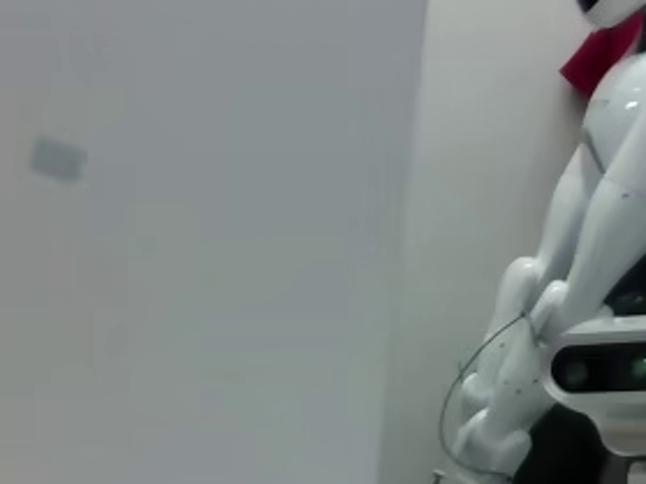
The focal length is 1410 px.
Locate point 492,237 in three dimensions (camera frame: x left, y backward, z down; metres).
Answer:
(-0.297, -2.548, -0.007)

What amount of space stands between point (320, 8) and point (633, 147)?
1201 mm

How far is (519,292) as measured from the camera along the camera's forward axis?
2225 mm

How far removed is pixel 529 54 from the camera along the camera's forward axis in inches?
99.94

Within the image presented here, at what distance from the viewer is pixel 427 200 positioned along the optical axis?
2.547 m

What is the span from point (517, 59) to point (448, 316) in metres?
0.462

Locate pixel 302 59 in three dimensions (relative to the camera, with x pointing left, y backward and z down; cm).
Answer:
(1.2, -81.0, -10.3)

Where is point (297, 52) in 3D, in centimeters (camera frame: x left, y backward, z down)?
(1.5, -80.9, -10.7)

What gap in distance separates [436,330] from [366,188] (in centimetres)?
176.9

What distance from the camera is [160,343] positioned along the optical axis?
82.3 cm

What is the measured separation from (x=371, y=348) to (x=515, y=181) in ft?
5.766

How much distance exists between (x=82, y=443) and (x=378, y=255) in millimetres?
208

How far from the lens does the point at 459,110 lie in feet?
8.338

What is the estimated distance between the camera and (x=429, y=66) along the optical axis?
2.540 metres

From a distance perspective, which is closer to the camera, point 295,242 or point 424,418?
point 295,242

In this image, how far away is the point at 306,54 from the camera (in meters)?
0.809

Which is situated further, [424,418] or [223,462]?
[424,418]

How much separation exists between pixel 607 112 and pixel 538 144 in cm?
48.2

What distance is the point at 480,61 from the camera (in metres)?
2.541

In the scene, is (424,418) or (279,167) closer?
(279,167)

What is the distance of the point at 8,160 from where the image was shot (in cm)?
82.0
